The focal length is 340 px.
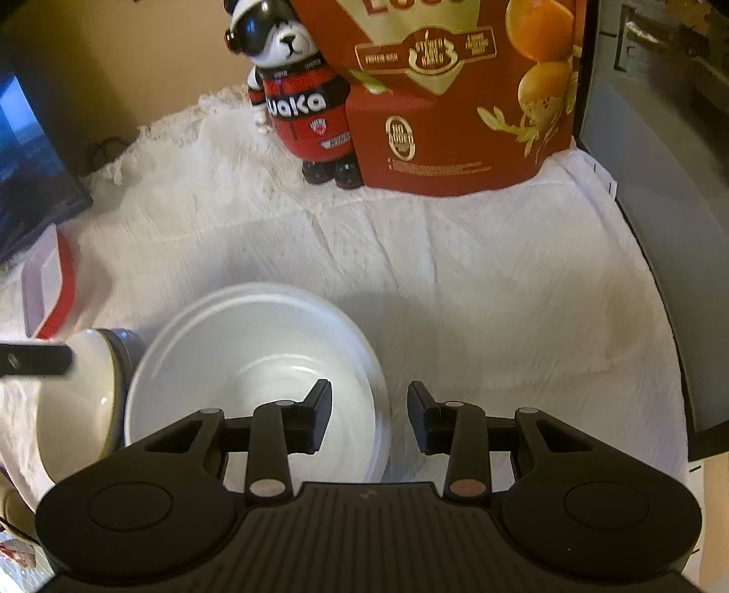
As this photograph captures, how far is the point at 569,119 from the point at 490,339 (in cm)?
26.6

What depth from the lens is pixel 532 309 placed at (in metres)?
0.253

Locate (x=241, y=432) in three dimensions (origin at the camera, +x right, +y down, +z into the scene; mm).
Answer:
(-35, 35, 87)

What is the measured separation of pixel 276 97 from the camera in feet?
0.854

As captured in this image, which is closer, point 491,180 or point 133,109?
point 491,180

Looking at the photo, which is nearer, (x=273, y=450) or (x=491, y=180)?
(x=273, y=450)

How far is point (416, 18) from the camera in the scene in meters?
0.174

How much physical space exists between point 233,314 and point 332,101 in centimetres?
21.0

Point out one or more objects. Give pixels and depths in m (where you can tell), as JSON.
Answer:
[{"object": "red egg pouch", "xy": [455, 91], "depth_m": 0.222}, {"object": "white bowl", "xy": [236, 347], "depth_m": 0.185}, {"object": "bear figurine", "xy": [301, 100], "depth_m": 0.258}, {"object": "red-edged dish", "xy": [45, 282]}, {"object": "gold-rimmed bowl", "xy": [77, 401]}, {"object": "dark grey case", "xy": [661, 182]}]

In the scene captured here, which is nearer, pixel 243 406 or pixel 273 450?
pixel 273 450

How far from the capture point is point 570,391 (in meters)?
0.214

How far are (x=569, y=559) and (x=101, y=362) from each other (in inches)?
14.72

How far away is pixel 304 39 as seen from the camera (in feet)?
0.673

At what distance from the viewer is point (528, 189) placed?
0.314m

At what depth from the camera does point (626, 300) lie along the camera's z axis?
0.221 m

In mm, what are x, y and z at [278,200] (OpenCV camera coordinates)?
(-103, -121, 370)

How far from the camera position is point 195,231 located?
38.0 centimetres

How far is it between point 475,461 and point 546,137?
0.343m
